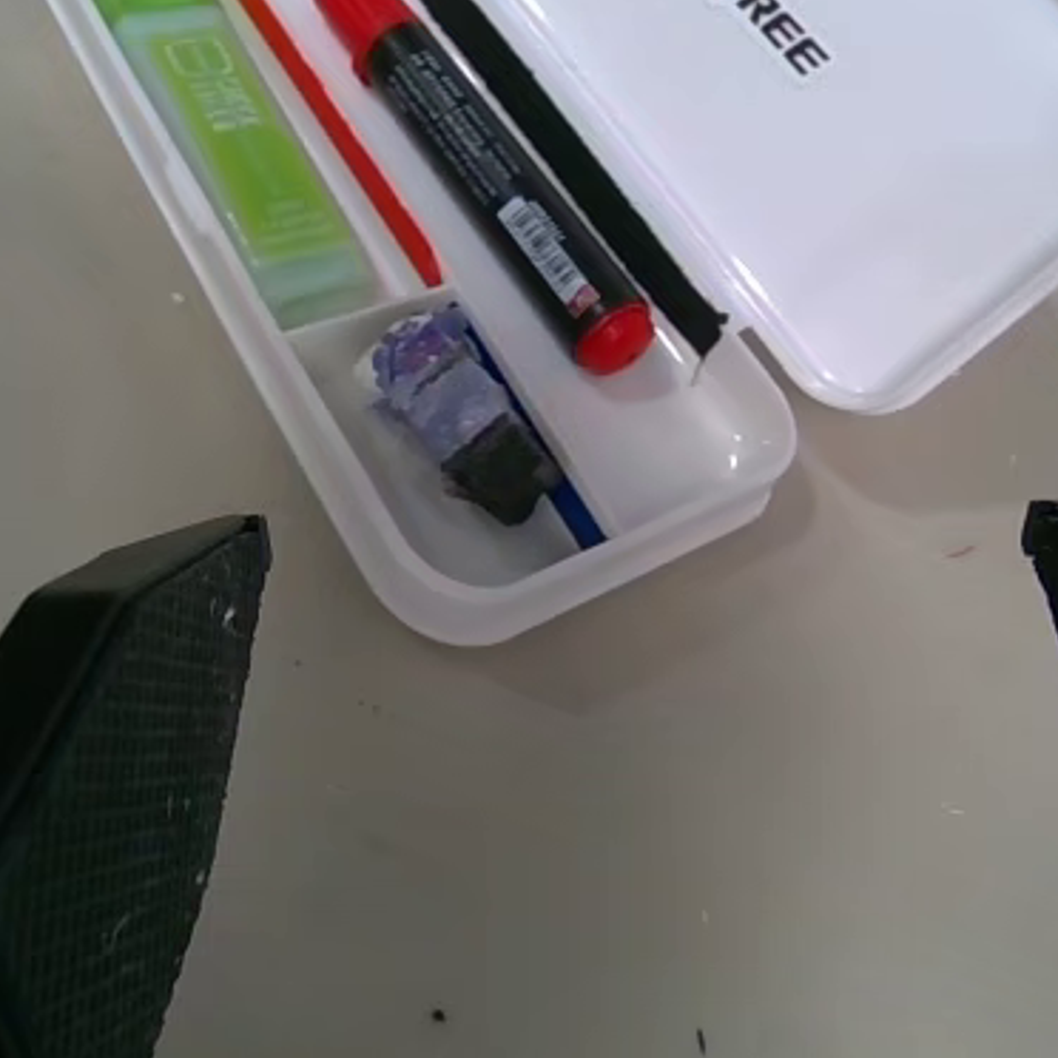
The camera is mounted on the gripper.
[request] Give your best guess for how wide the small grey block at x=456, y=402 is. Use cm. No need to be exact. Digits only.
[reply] 2
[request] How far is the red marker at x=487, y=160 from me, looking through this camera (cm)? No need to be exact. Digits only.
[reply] 24
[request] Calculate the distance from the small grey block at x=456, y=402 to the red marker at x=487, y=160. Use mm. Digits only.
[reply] 66
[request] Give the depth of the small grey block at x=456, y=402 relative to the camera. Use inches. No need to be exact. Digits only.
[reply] 8
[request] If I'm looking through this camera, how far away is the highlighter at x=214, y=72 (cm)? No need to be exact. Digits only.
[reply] 22
